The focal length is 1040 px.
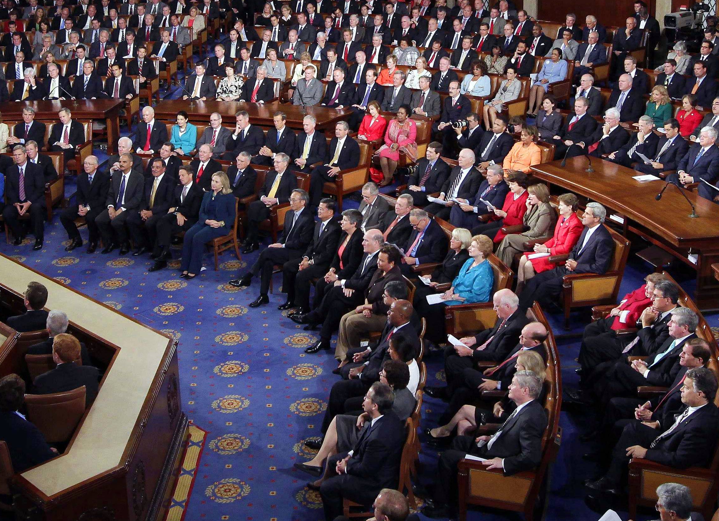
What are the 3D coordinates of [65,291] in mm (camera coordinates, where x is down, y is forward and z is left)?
(229, 8011, 2211)

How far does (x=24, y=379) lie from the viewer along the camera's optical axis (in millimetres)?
7020

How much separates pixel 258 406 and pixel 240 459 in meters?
0.75

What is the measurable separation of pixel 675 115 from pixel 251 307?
5.89 m

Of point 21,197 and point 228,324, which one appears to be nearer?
point 228,324

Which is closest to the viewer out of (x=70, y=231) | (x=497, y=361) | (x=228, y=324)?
(x=497, y=361)

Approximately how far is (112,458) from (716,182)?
272 inches

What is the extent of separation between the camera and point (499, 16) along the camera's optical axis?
16935 millimetres

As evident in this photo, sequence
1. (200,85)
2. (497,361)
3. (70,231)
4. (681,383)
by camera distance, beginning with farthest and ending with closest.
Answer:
(200,85)
(70,231)
(497,361)
(681,383)

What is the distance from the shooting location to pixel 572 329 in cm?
873

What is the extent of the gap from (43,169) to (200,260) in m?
2.69

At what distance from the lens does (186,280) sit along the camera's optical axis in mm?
10431

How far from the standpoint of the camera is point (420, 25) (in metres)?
17.7

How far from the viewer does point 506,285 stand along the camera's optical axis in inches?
312

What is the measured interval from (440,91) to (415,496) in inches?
338

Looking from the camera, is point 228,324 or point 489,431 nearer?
point 489,431

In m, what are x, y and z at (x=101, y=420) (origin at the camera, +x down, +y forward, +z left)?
(0.91, 6.08, 1.47)

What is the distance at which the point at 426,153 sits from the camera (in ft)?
37.9

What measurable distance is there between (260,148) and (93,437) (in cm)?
679

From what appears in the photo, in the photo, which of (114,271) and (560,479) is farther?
(114,271)

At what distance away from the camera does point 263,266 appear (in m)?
9.80

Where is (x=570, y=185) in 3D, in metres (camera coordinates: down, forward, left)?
(-0.74, 10.09, -2.08)

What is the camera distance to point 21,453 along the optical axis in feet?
19.5
